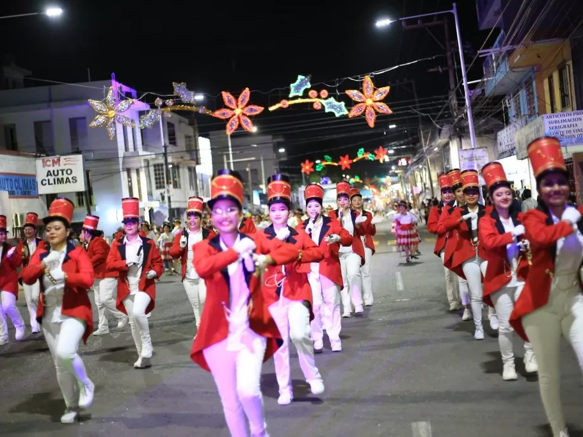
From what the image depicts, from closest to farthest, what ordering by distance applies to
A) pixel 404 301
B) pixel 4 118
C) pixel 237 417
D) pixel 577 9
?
pixel 237 417 < pixel 404 301 < pixel 577 9 < pixel 4 118

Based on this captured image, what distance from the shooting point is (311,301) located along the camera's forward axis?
21.4 feet

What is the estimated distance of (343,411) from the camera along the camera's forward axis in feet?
19.3

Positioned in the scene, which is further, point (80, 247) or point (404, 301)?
point (404, 301)

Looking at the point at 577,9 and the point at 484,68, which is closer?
the point at 577,9

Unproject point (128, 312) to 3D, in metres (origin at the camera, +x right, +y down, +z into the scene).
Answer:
(-2.23, 1.29, 8.72)

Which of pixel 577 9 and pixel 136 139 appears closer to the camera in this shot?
pixel 577 9

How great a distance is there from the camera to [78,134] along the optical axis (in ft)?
140

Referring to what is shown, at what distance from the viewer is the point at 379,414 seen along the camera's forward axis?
5.72 metres

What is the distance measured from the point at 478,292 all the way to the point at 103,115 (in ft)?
42.8

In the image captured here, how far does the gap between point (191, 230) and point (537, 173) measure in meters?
6.21

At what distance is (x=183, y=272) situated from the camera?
10.2 metres

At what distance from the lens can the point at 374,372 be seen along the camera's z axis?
7.26 m

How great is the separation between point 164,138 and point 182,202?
27.4 ft

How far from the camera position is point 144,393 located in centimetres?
722

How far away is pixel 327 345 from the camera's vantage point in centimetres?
901

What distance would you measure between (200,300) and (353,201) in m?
3.69

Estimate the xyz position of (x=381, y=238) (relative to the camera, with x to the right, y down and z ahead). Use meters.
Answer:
(5.19, 1.15, 37.09)

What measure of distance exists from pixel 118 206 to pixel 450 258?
36005 millimetres

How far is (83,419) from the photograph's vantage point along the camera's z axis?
6326mm

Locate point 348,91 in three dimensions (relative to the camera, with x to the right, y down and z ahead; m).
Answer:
(1.27, -2.82, 14.25)

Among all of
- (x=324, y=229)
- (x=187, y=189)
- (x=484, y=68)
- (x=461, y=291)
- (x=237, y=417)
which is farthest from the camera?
(x=187, y=189)

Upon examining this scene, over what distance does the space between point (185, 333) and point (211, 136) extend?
177 feet
